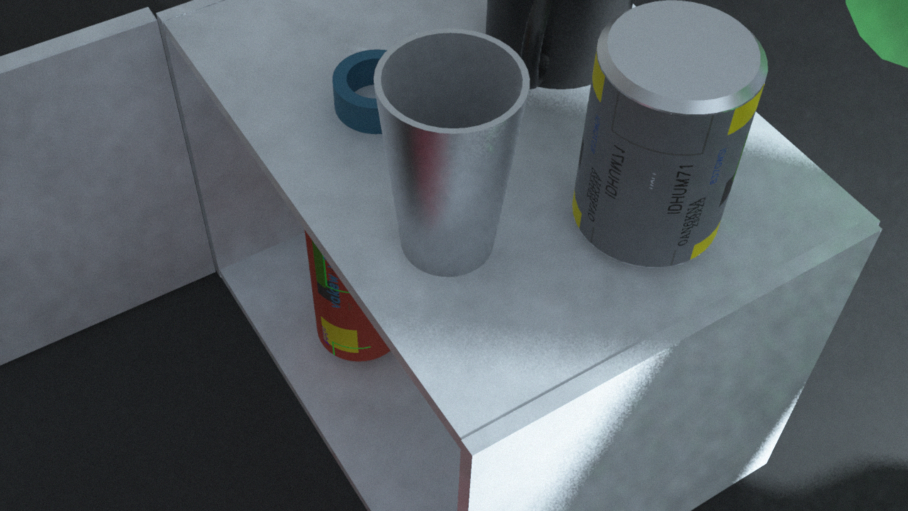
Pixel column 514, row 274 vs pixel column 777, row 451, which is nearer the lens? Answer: Pixel column 514, row 274.
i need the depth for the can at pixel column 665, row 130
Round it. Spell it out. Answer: Forty-seven centimetres.
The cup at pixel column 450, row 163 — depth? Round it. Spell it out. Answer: Forty-six centimetres.
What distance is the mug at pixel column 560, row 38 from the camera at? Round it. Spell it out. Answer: Fifty-nine centimetres.
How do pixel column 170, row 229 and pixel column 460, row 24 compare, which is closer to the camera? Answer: Pixel column 460, row 24.
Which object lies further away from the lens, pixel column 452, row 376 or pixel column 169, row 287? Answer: Pixel column 169, row 287.
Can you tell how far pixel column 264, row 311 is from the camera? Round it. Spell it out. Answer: Eighty-one centimetres.
